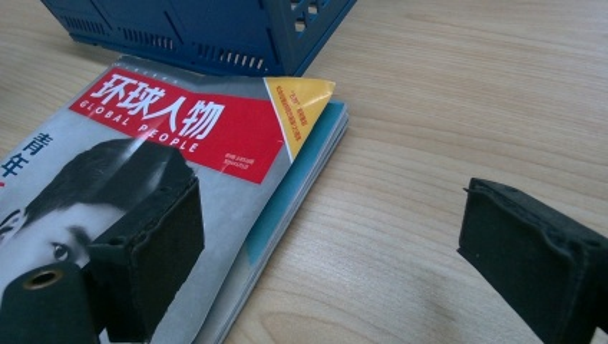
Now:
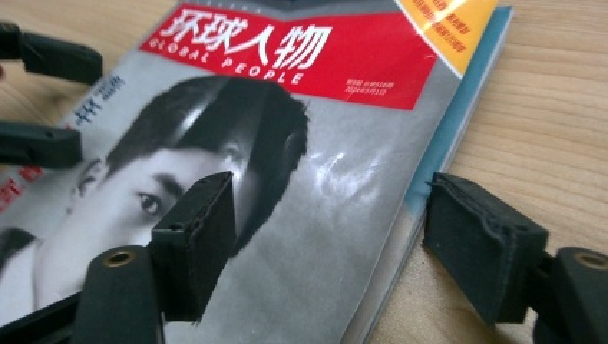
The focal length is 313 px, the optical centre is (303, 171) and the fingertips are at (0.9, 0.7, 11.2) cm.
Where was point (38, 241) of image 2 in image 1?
out of view
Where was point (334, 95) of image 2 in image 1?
[215, 165]
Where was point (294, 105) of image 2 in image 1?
[187, 171]
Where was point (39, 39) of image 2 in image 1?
out of view
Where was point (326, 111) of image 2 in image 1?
[207, 178]
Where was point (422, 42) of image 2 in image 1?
[278, 128]
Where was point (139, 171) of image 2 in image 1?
[55, 222]
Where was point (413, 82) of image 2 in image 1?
[265, 161]
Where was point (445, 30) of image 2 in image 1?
[293, 121]
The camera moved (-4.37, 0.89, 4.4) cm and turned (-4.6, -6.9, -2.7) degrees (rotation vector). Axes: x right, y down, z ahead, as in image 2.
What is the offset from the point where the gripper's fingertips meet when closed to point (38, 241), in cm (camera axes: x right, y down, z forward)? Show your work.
In image 1: out of view, so can't triangulate
Depth ≈ 14.4 cm
Right of the camera ≈ -12.4 cm
Down from the camera ≈ 3.3 cm
From the fingertips = (right, down, depth) - fingertips = (-12.4, 3.3, 14.4) - (0.9, 0.7, 11.2) = (-13.3, 2.6, 3.2) cm
Between the fingers? no
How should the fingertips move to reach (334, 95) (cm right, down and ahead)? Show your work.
In image 1: (215, 165)
Lens distortion: small
With the camera's turn undone = (215, 165) rotated by (4.6, 6.9, 2.7) degrees = (255, 137)
Disparity in x = 255 - 334 = -79 px
Pixels from centre = 255 - 303 = -48 px
Depth = (focal length · move right - pixels from centre · move ahead) / disparity = (313 · (-4.37) - (-48) · 4.4) / (-79) = (-1367.81 - (-211.2)) / (-79) = -1156.61 / (-79) = 14.6 cm
Right of the camera = (x - centre x) · depth / focal length = (334 - 303) · 14.6 / 313 = 1.4 cm
Down from the camera = (y - centre y) · depth / focal length = (95 - 171) · 14.6 / 313 = -3.5 cm
From the fingertips = (right, down, depth) - fingertips = (1.4, -3.5, 14.6) - (0.9, 0.7, 11.2) = (0.5, -4.2, 3.4) cm
Between the fingers? no
